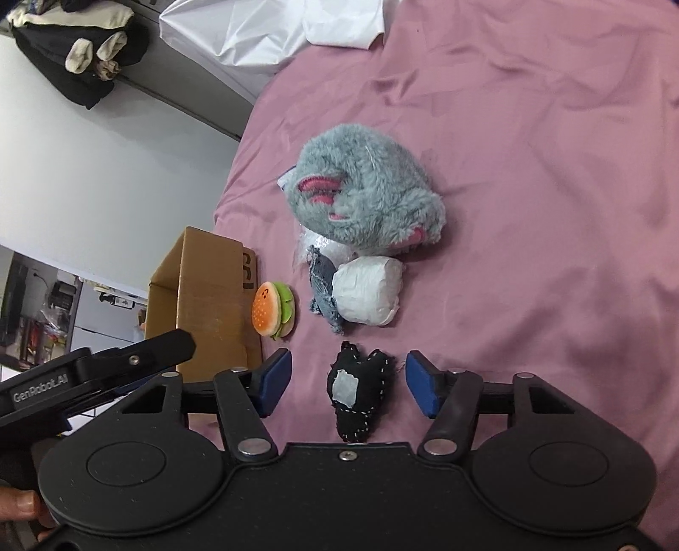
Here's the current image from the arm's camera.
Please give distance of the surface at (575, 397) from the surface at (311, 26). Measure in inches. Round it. 25
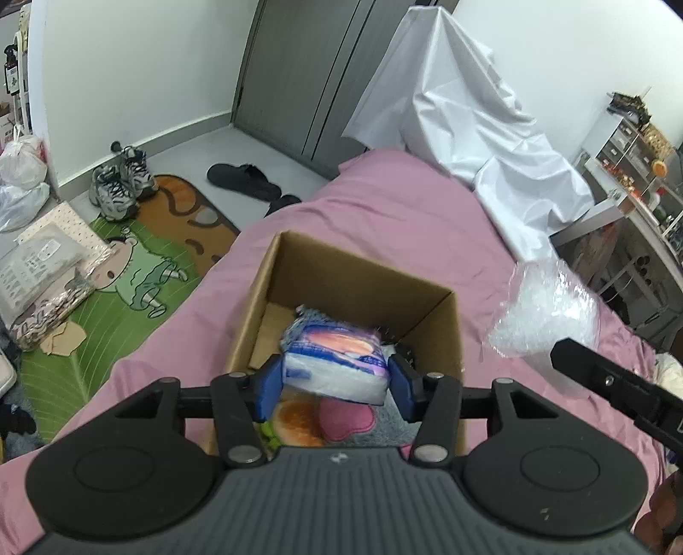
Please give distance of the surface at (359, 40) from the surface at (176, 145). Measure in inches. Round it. 33
